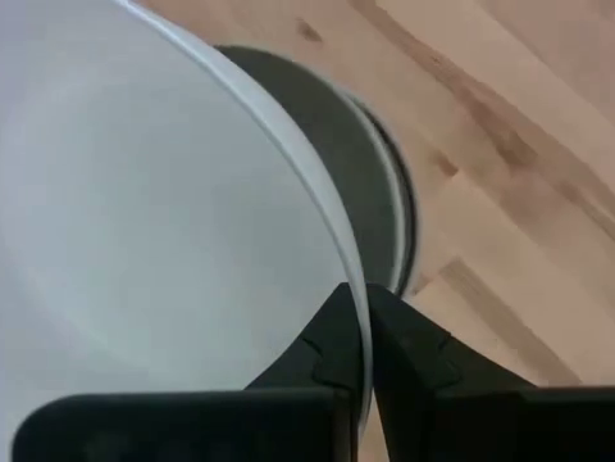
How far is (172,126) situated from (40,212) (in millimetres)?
60

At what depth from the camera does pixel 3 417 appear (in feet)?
0.491

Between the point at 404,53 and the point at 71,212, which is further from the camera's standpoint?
the point at 404,53

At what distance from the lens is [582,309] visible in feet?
0.892

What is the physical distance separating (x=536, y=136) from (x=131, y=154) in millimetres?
256

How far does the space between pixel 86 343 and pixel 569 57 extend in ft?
1.041

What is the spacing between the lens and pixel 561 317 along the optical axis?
0.906 ft

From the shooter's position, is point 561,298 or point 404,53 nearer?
point 561,298

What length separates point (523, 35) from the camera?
0.890 ft

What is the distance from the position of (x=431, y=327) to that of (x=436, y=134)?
0.243 meters

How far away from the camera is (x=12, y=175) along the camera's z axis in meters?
0.142

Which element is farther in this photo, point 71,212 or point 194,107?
point 71,212

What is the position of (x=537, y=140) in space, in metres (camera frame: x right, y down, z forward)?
(0.157, -0.062, 0.273)

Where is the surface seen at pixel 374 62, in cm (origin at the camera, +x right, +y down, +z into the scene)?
(5.0, -12.4, 30.3)

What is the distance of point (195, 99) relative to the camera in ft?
0.400

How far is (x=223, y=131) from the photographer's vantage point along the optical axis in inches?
4.86

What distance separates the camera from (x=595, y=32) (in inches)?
10.15
